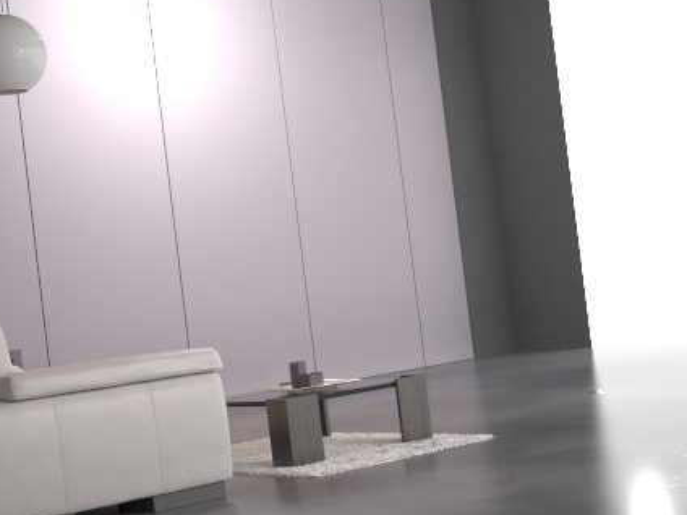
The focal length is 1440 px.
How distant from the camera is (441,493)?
456 centimetres

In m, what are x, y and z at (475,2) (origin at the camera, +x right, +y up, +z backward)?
(1.08, 2.08, -11.65)

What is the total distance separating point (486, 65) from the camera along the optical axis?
1160cm

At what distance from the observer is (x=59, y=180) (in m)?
9.45

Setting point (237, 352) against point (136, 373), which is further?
point (237, 352)

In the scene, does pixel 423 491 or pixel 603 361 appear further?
pixel 603 361

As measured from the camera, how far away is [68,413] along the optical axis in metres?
4.81

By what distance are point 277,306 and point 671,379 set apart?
3.66 m

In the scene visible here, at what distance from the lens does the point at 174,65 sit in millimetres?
10003

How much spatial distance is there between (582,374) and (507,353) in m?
2.99

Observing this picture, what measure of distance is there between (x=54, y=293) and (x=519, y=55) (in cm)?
418

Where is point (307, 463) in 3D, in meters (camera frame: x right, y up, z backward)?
(-0.14, -0.81, -5.67)

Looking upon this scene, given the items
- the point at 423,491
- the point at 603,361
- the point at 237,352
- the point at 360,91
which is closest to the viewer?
the point at 423,491

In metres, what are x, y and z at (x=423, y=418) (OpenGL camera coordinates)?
(0.34, -0.68, -6.02)

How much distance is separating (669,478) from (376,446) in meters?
1.94

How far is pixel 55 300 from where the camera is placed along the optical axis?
937 cm

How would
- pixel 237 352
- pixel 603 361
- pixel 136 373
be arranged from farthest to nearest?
pixel 237 352, pixel 603 361, pixel 136 373

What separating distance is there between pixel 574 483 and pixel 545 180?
695 centimetres

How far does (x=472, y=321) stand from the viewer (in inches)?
447

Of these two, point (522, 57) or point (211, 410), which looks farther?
point (522, 57)

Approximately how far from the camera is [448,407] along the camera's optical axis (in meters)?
7.47

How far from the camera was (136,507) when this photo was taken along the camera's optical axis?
16.7ft

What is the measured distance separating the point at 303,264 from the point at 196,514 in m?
5.71
